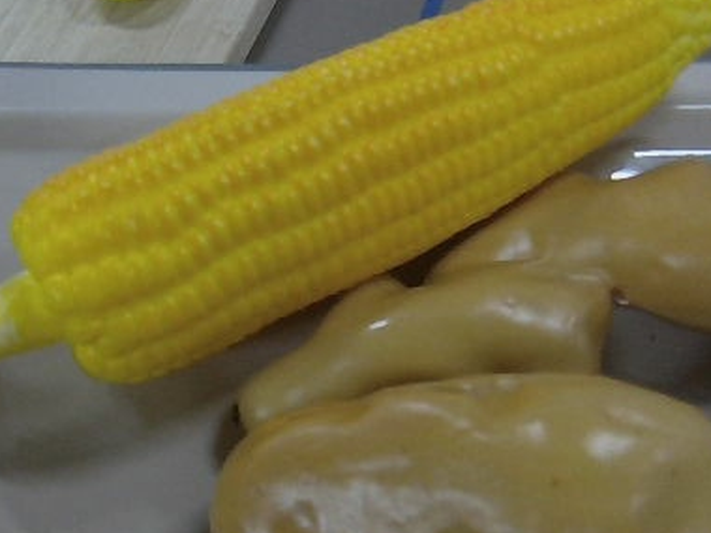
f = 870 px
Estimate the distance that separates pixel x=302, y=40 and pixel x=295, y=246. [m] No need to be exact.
Approximately 0.34 metres.
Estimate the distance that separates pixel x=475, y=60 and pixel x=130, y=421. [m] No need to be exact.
Approximately 0.12 metres.
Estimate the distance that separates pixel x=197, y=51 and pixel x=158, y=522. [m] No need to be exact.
Approximately 0.35 metres.
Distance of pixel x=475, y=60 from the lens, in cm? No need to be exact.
Approximately 21 centimetres.
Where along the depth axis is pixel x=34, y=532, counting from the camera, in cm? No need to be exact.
Approximately 19 centimetres.
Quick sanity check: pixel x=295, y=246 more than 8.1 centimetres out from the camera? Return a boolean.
True
